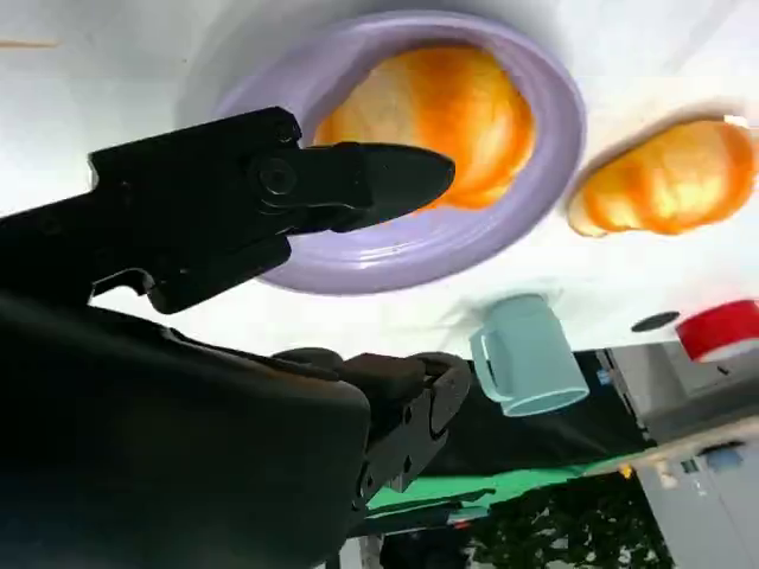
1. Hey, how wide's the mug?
86 mm.
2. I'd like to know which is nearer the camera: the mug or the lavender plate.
The lavender plate.
